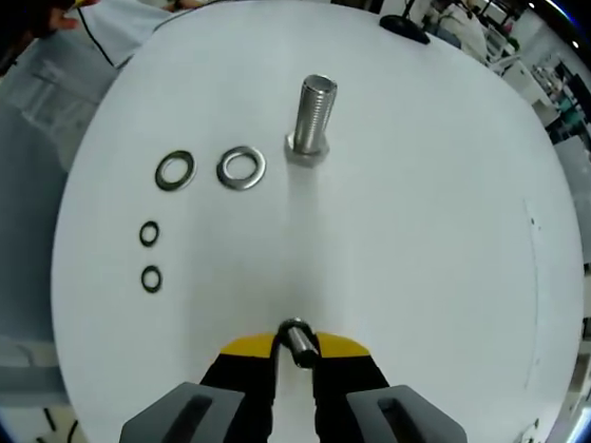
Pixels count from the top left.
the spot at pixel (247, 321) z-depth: 0.13 metres
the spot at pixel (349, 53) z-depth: 0.22 metres
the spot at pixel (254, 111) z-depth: 0.17 metres
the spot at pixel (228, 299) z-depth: 0.13 metres
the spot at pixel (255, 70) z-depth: 0.19 metres
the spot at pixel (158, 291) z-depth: 0.12 metres
